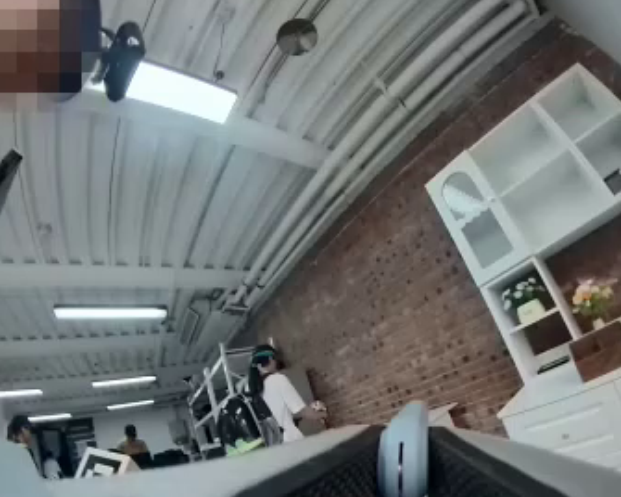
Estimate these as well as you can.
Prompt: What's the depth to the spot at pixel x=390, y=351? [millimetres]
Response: 1916 mm

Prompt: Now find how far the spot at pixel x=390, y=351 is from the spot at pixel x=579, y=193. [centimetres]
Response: 161.3 cm

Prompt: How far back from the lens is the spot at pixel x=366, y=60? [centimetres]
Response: 181.0 cm

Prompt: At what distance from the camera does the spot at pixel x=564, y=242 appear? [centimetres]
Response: 90.0 cm

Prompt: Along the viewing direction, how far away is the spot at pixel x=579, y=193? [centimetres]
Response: 92.7 cm

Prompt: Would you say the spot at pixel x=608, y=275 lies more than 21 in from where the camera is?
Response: yes

